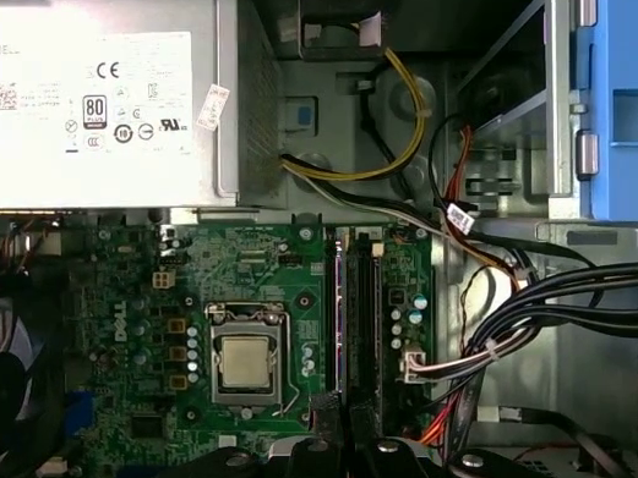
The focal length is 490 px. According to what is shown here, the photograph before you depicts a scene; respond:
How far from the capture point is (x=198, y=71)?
16.6cm

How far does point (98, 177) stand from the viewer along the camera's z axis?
17.0 cm

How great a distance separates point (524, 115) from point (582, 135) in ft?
0.15

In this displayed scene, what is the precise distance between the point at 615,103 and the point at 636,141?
0.047 feet

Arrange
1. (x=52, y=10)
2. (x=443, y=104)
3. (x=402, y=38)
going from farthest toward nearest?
(x=443, y=104)
(x=402, y=38)
(x=52, y=10)

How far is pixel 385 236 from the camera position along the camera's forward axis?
1.008ft

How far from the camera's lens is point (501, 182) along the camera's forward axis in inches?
12.13

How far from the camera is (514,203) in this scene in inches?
12.18

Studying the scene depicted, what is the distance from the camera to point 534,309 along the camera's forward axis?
0.779 feet

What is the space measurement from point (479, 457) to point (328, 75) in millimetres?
263

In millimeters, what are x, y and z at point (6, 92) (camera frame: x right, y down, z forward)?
(-112, -53, 170)

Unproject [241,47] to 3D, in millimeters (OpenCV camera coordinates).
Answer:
(-28, -69, 173)

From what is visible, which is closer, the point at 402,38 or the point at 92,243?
the point at 402,38

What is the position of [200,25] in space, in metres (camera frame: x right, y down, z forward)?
(-0.041, -0.075, 0.166)

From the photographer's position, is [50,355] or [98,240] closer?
[50,355]

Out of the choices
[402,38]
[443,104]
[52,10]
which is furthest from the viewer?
[443,104]

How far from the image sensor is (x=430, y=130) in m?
0.31

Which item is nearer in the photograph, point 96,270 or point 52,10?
point 52,10

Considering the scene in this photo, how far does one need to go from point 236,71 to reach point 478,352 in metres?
0.18

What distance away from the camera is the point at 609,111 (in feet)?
0.49

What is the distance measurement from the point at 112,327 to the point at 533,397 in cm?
28.0

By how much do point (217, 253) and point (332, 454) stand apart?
221 millimetres

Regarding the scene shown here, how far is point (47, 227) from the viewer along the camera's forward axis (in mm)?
282
